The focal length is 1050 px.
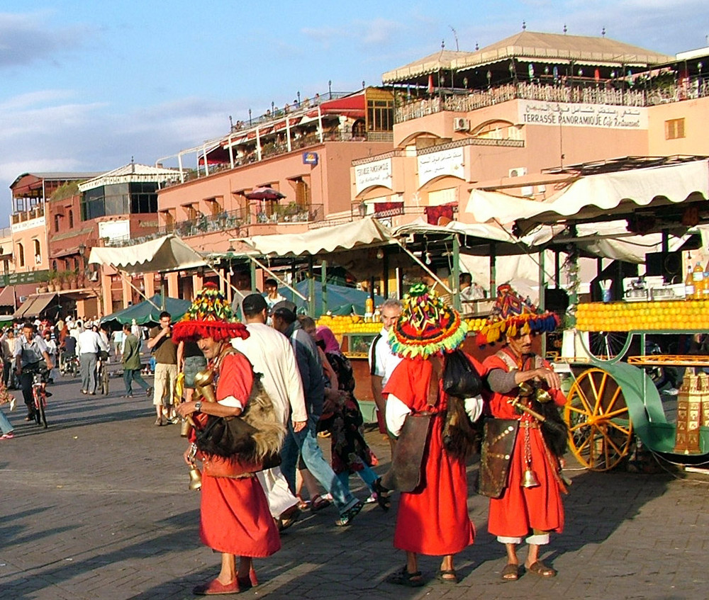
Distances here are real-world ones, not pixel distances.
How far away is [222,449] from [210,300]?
1.02 meters

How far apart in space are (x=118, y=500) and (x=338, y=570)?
336 centimetres

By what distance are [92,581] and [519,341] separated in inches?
118

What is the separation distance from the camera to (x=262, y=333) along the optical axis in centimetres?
670

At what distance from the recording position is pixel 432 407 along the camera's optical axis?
603 centimetres

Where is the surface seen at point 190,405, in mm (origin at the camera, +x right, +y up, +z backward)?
(-936, -602, -5984)

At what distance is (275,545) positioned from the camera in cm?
601

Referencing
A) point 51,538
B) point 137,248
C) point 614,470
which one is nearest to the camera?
point 51,538

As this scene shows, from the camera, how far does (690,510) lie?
7953mm

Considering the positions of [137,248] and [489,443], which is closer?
[489,443]

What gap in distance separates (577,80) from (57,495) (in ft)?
110

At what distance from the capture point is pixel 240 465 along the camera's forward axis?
5887 millimetres

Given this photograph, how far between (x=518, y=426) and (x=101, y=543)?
3.23 meters

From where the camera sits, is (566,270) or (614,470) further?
(566,270)

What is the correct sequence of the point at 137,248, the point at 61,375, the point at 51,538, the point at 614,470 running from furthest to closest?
the point at 61,375 > the point at 137,248 > the point at 614,470 > the point at 51,538

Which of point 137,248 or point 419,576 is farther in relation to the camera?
point 137,248

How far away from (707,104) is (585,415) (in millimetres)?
30186

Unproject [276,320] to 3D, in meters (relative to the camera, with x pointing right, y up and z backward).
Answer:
(-0.60, -0.16, -8.08)

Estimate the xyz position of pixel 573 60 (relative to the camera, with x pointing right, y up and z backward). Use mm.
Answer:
(8634, 9459, -41438)

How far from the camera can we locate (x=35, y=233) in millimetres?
71938

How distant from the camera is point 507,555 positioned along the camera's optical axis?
21.5 feet

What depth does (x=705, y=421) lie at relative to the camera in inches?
332

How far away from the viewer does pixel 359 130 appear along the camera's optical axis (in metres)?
44.2
